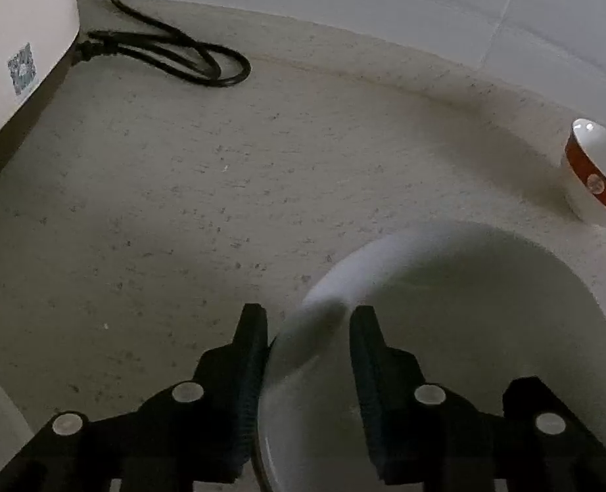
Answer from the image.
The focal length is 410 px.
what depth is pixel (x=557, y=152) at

I'd say 12.7 in.

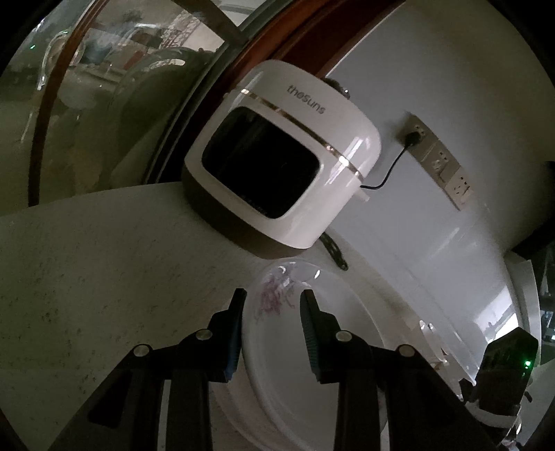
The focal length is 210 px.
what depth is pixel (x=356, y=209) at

I'd say 18.3 in.

